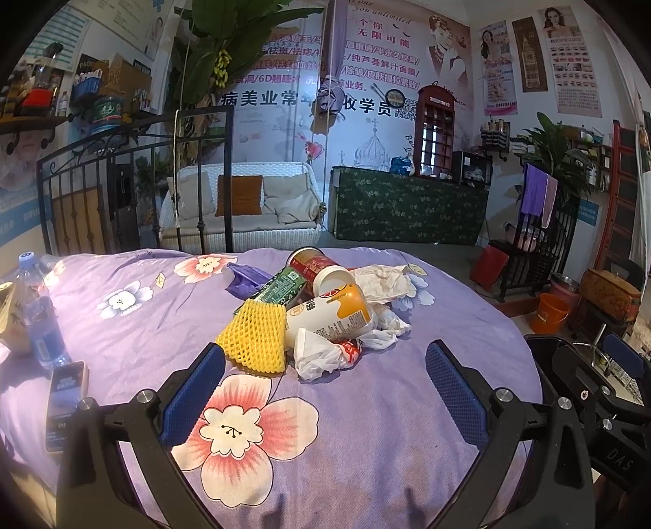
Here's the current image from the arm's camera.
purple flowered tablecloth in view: Yes
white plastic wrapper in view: Yes
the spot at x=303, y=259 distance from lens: 43.1 cm
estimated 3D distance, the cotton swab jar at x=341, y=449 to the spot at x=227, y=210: Not found
